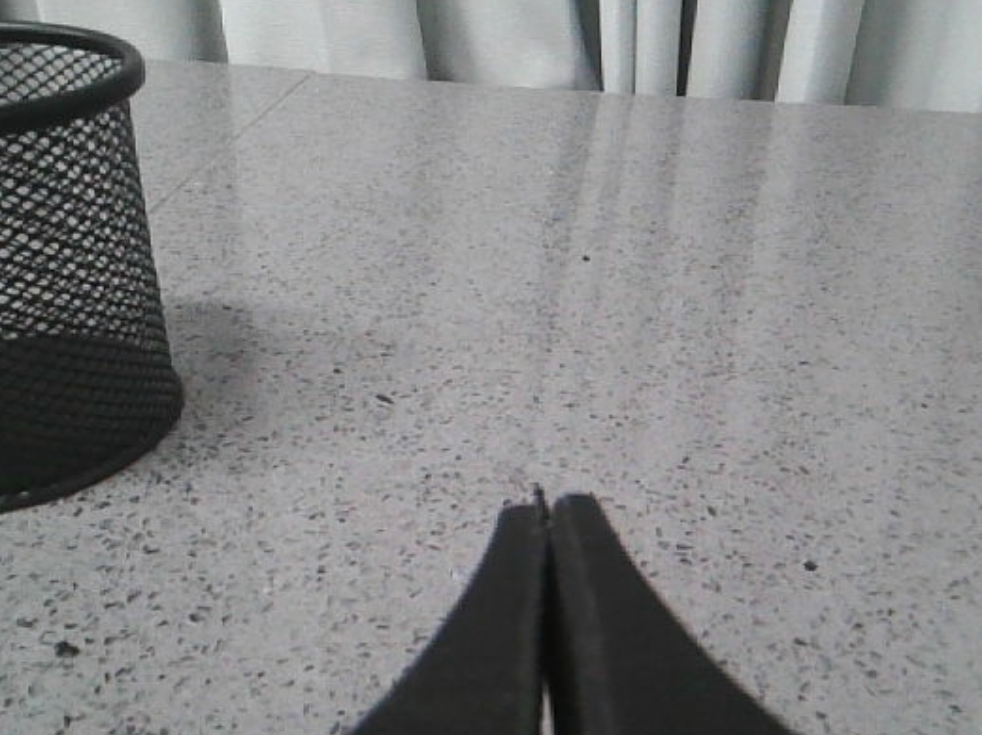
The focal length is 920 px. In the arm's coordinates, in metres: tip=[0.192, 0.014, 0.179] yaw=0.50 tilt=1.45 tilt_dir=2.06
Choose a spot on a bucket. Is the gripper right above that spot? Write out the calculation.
Bucket: at (36, 262)
Spot straight below the gripper: below the image
Gap right in the image ≈ -0.110 m
Gap up in the image ≈ 0.099 m
Image right, in the arm's axes = (cos(yaw), sin(yaw)) = (cos(0.50), sin(0.50)) = (0.878, 0.479)
Image up, in the arm's axes = (-sin(yaw), cos(yaw)) = (-0.479, 0.878)
Move = gap right × image right + gap up × image up = -0.110 × (0.878, 0.479) + 0.099 × (-0.479, 0.878) = (-0.144, 0.034) m
New position = tip + move = (0.192, 0.014) + (-0.144, 0.034) = (0.048, 0.048) m
Length of the move = √((-0.144)² + 0.034²) = 0.148 m
Lined up (within 0.02 m)? 0.148 ≥ 0.02, so no
